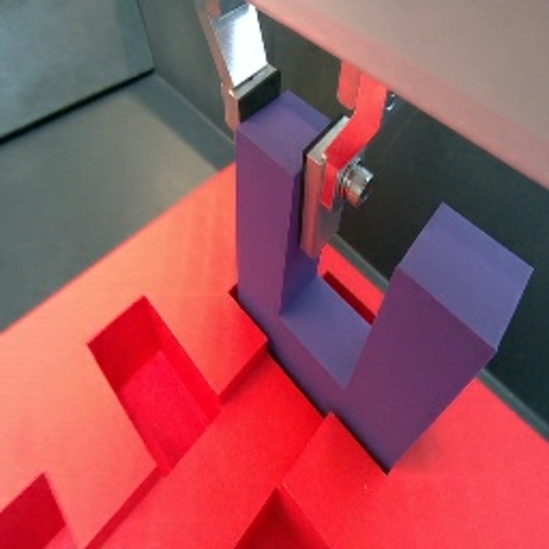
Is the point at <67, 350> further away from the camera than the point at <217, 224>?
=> No
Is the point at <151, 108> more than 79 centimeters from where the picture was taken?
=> No
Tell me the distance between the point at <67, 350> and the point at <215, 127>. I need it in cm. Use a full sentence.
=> The vector from the point at <67, 350> to the point at <215, 127> has a length of 24.2 centimeters.
